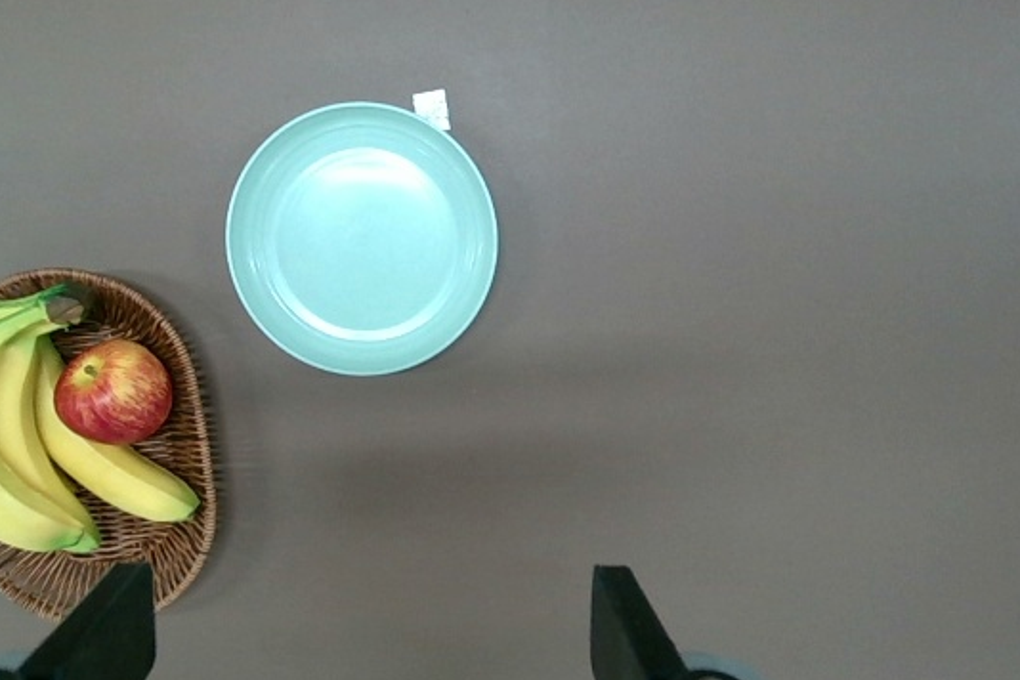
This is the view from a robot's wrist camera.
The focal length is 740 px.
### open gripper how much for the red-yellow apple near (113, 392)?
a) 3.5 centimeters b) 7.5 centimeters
b

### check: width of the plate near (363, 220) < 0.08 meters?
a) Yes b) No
b

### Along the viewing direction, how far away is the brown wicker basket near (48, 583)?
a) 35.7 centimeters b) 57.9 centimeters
b

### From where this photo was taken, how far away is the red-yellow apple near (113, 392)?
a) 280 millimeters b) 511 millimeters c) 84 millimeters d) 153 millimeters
b

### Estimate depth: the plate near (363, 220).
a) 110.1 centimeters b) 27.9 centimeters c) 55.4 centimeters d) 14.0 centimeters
c

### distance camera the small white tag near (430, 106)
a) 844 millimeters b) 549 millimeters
b

